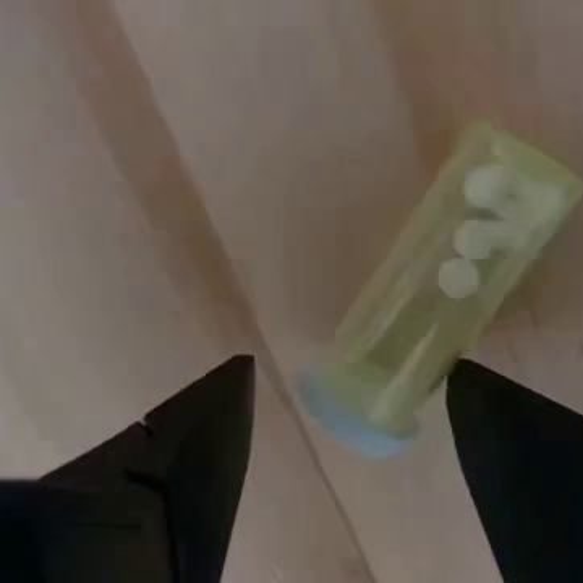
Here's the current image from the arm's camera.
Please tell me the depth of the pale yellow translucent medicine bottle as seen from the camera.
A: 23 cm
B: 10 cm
B

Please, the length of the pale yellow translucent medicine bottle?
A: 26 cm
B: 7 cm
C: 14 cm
B

